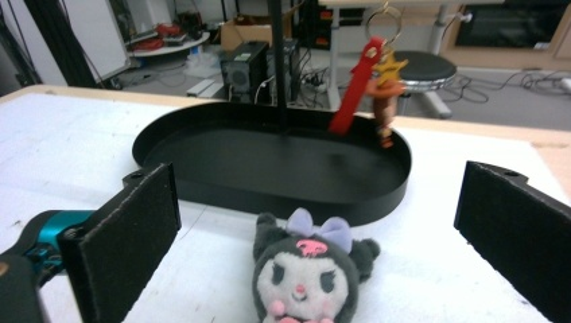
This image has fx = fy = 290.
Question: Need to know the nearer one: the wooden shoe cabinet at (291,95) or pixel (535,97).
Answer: I don't see any wooden shoe cabinet in this image.

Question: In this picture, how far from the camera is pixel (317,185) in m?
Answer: roughly 0.30 metres

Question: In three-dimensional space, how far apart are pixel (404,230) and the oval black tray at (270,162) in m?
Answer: roughly 0.15 metres

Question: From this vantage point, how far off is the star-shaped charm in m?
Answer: roughly 0.27 metres

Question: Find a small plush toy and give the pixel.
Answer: (307,273)

